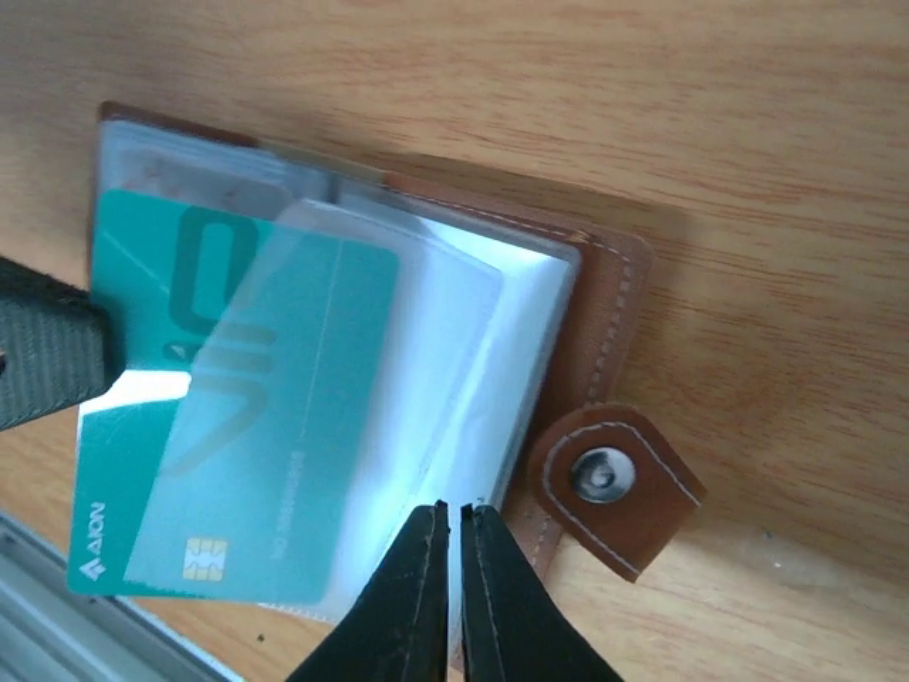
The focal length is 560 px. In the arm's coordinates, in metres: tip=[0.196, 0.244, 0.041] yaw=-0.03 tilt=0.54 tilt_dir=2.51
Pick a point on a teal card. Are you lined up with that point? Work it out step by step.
Teal card: at (219, 451)
Spot straight below the gripper: (506, 483)
Gap right in the picture: about -0.049 m
Gap up in the picture: about 0.010 m
Picture right, in the arm's axes = (cos(yaw), sin(yaw)) = (cos(-0.03), sin(-0.03)) = (1.000, -0.030)
Picture up, in the arm's axes = (-sin(yaw), cos(yaw)) = (0.030, 1.000)
Move = gap right * picture right + gap up * picture up = -0.049 * (1.000, -0.030) + 0.010 * (0.030, 1.000) = (-0.049, 0.011) m
Target = tip + move = (0.196, 0.244) + (-0.049, 0.011) = (0.147, 0.255) m
Length of the move = sqrt((-0.049)^2 + 0.011^2) = 0.050 m
Lined up (within 0.02 m)? 0.050 >= 0.02, so no
